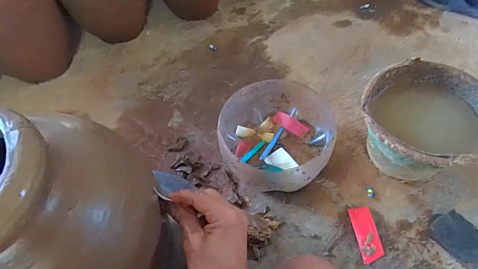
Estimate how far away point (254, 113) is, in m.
0.595
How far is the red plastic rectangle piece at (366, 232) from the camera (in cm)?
59.3
